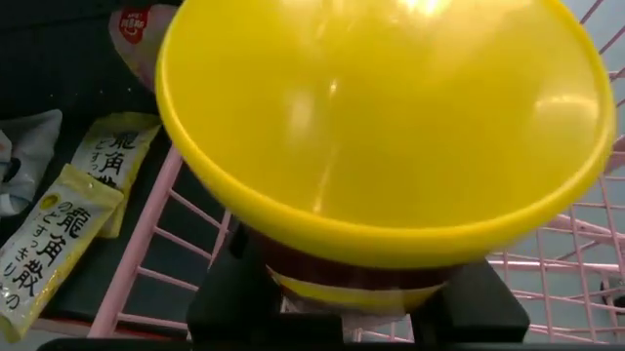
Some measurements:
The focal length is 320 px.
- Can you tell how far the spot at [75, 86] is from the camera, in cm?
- about 47.0 cm
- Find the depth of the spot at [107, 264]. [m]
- about 0.398 m
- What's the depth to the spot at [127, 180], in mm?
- about 429 mm
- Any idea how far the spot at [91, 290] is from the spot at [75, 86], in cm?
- about 29.3 cm
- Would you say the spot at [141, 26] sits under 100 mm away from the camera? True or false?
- false
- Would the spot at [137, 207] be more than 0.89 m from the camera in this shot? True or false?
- false
